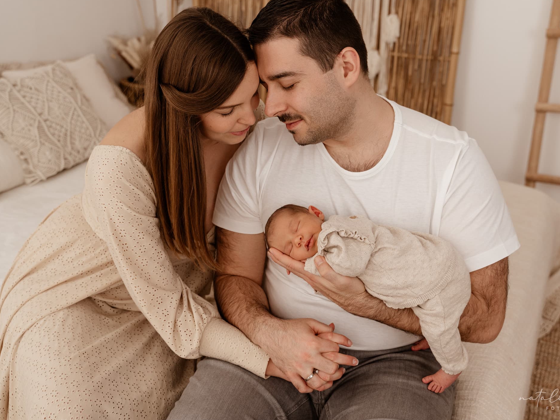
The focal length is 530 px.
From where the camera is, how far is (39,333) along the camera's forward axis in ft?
4.24

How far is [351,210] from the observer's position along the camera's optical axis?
132 centimetres

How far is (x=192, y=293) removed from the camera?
4.75 ft

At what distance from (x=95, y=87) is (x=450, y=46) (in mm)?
1954

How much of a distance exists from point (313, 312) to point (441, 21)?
217 centimetres

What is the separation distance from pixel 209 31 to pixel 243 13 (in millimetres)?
2392

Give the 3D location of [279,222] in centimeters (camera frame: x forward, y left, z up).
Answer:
(124, 0, -3)

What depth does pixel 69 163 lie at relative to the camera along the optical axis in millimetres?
2428

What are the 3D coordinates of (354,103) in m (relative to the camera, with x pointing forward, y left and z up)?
(1.32, -0.19, 0.27)

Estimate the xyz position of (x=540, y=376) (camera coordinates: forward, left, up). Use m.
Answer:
(2.03, -1.02, -0.65)

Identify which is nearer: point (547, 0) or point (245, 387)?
point (245, 387)

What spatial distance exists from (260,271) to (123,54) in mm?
2272

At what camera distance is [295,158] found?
4.63 feet

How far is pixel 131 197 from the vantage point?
128cm

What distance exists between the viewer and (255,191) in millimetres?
1443

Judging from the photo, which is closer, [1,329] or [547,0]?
[1,329]

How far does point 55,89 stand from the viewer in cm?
248

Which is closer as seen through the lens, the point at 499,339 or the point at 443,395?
the point at 443,395

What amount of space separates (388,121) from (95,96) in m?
1.94

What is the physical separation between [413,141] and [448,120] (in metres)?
1.88

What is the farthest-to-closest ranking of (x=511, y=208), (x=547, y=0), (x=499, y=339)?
(x=547, y=0)
(x=511, y=208)
(x=499, y=339)

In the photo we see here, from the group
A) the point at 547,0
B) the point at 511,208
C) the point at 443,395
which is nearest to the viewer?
the point at 443,395

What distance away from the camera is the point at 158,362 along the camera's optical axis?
1.37 meters
